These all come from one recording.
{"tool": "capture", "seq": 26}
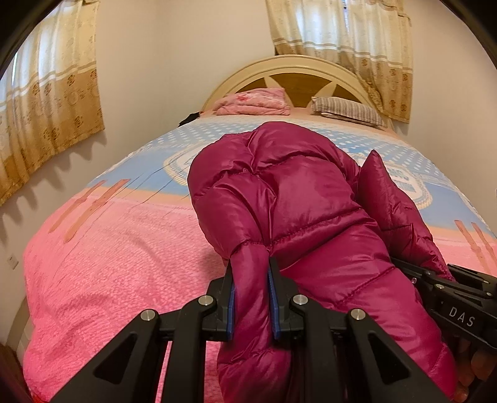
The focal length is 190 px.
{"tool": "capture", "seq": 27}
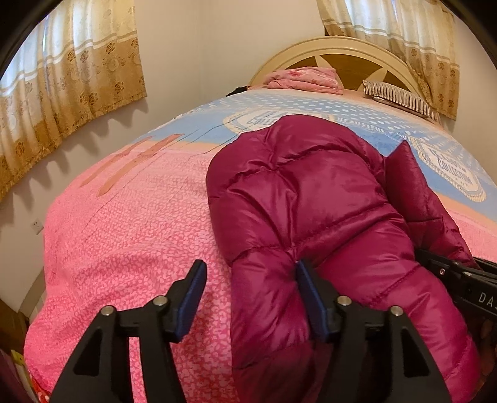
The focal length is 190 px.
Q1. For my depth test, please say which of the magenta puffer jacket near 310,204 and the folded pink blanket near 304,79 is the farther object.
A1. the folded pink blanket

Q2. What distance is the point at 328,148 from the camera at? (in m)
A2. 0.139 meters

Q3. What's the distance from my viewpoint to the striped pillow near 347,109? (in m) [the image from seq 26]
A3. 1.168 meters

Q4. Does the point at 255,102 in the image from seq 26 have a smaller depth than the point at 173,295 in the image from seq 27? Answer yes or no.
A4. no

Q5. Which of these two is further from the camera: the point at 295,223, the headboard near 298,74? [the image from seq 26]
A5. the headboard near 298,74

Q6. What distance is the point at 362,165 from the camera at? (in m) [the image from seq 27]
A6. 0.131 meters

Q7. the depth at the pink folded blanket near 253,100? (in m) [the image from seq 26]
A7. 1.198 meters

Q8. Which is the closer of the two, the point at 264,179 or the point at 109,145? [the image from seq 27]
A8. the point at 264,179

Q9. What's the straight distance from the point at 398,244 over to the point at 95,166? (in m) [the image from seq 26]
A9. 1.686 meters

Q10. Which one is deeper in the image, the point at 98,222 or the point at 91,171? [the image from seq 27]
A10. the point at 91,171

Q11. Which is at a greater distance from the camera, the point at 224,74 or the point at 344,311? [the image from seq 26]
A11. the point at 224,74

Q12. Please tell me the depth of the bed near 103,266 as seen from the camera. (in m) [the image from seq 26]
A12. 0.239 meters

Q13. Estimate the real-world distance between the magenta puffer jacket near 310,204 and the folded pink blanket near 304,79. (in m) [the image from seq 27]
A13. 1.328 meters

